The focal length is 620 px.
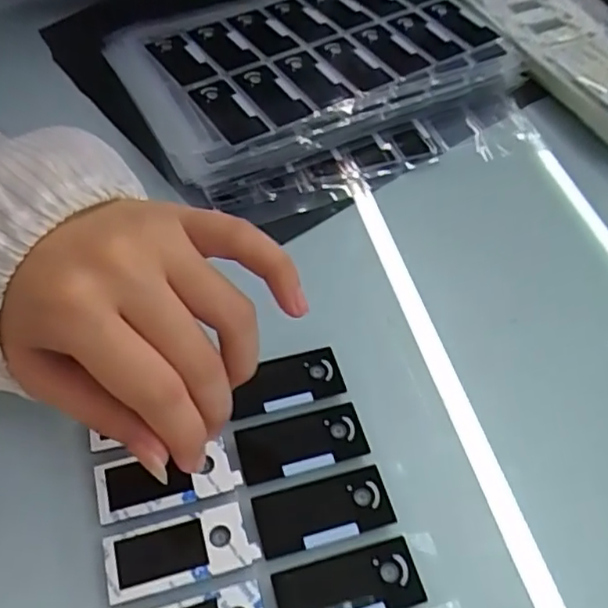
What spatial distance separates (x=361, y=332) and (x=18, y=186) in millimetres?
259

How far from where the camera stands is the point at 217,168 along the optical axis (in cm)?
36.4

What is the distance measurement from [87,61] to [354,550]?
374 millimetres

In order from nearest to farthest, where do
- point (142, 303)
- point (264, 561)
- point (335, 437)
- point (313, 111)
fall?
point (142, 303), point (264, 561), point (335, 437), point (313, 111)

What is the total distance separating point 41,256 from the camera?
21.2 centimetres

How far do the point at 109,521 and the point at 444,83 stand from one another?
33.4cm

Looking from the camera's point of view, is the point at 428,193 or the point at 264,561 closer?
the point at 264,561

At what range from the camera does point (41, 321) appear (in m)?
0.205

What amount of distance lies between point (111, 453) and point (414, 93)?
292 millimetres

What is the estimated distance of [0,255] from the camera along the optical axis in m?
0.216

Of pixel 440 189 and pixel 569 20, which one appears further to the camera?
pixel 569 20

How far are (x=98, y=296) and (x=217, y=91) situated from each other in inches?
9.29

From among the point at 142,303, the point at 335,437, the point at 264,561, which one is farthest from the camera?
the point at 335,437

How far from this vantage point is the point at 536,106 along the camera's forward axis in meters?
0.454

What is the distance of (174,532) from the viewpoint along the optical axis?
26.6 cm

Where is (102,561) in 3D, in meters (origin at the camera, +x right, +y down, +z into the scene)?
(-0.084, 0.107, 0.258)

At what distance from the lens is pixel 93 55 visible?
44.0cm

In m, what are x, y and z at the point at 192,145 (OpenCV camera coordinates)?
(-0.067, -0.095, 0.370)

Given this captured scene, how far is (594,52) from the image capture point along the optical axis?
17.43 inches

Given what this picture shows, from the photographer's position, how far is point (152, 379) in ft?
0.676

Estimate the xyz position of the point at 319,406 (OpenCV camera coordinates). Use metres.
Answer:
(0.008, 0.050, 0.302)

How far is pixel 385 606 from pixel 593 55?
1.267 feet

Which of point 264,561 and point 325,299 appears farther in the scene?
point 325,299
